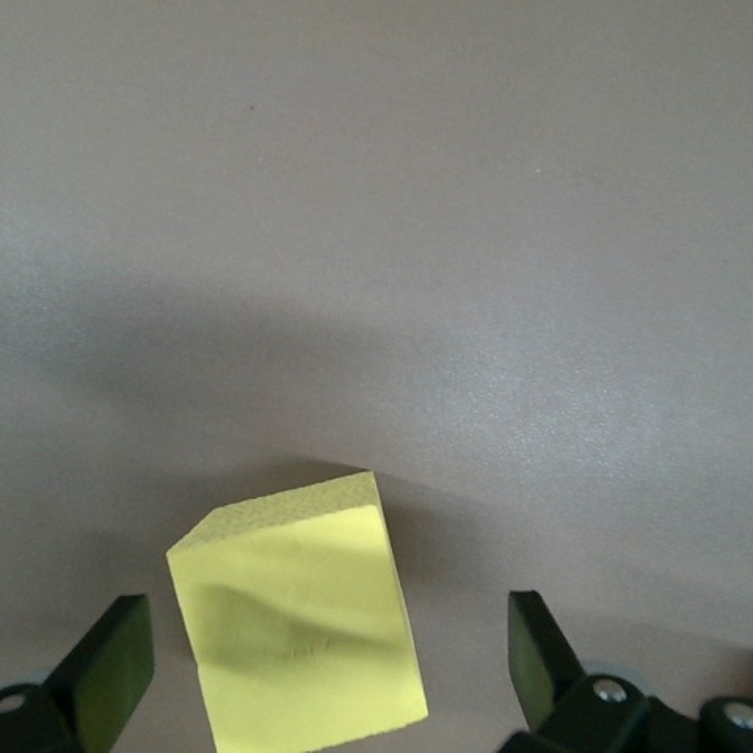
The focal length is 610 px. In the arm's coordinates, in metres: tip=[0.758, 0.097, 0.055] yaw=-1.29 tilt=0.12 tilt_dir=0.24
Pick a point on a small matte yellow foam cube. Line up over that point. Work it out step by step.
Small matte yellow foam cube: pixel (289, 592)
Spot straight below the gripper: (330, 600)
Error right in the picture ≈ -0.011 m
Error up in the picture ≈ 0.002 m
Picture right, in the arm's axes = (cos(yaw), sin(yaw)) = (cos(-1.29), sin(-1.29)) = (0.277, -0.961)
Picture up, in the arm's axes = (-sin(yaw), cos(yaw)) = (0.961, 0.277)
Move = error right × picture right + error up × picture up = -0.011 × (0.277, -0.961) + 0.002 × (0.961, 0.277) = (-0.001, 0.011) m
Target = tip + move = (0.758, 0.097) + (-0.001, 0.011) = (0.757, 0.108) m
Length of the move = √((-0.001)² + 0.011²) = 0.011 m
Already lined up (within 0.02 m)? 0.011 < 0.02, so yes
